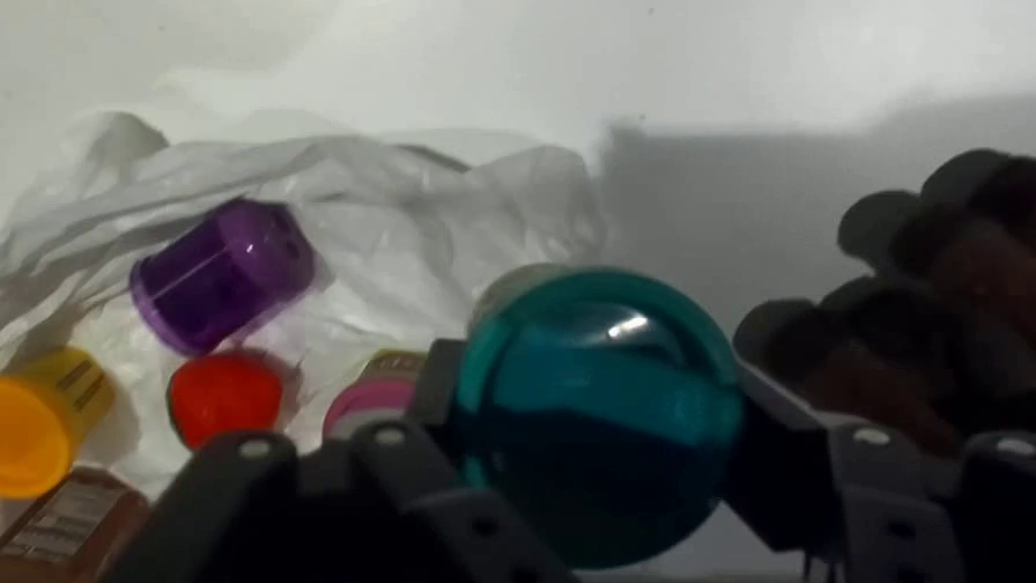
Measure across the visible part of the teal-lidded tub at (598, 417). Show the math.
Real span ≈ 5.2 cm
Edges: (486, 312), (716, 505)
Apparent span = √((716 - 486)² + (505 - 312)²) = 300 px
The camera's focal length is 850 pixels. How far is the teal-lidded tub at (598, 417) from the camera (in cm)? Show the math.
Depth = focal length × real span / apparent span = 850 × 5.2 / 300 = 14.7 cm
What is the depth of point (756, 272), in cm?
33.6
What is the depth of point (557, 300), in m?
0.149
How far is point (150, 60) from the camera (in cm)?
33.6
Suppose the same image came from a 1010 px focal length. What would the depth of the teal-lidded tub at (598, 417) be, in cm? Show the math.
Depth = focal length × real span / apparent span = 1010 × 5.2 / 300 = 17.5 cm
